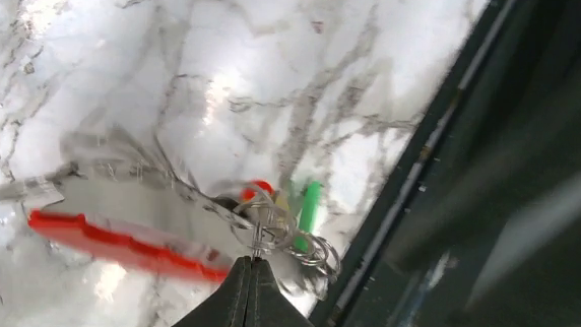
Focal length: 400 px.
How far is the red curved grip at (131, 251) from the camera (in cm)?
20.3
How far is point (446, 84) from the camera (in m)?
0.301
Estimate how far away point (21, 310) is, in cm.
19.2
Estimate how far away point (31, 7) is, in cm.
16.8
